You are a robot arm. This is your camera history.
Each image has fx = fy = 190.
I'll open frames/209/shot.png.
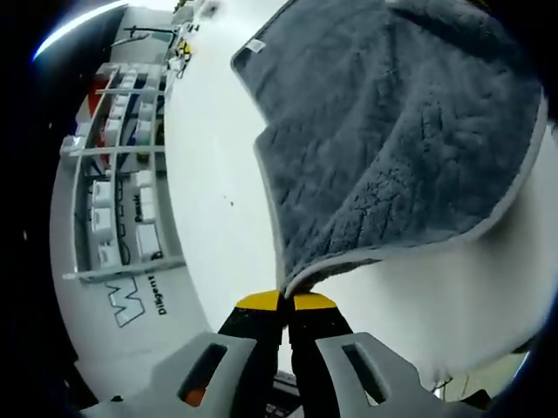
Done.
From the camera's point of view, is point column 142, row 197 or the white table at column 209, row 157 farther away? point column 142, row 197
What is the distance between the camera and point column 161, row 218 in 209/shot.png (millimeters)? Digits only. 2191
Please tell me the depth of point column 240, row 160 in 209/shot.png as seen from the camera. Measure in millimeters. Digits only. 379
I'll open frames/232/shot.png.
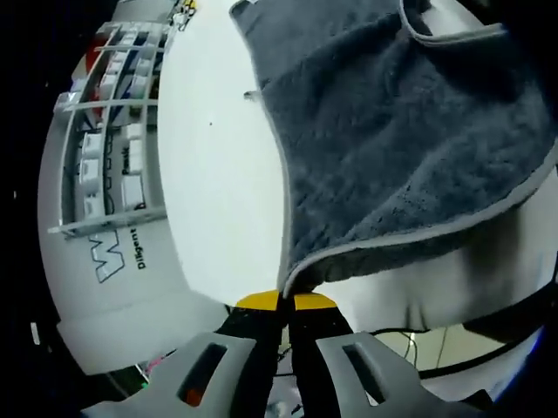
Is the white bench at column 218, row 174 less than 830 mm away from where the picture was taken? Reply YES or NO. YES
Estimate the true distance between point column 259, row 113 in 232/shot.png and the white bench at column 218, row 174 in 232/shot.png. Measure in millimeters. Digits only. 178
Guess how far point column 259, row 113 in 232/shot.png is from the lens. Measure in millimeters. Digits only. 291
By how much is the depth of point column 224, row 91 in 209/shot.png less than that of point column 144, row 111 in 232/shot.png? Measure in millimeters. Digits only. 1230
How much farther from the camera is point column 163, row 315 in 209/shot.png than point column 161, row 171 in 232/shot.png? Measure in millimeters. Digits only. 890
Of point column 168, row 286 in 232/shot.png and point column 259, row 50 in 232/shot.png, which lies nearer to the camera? point column 259, row 50 in 232/shot.png
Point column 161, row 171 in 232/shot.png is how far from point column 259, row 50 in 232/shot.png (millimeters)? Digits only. 773
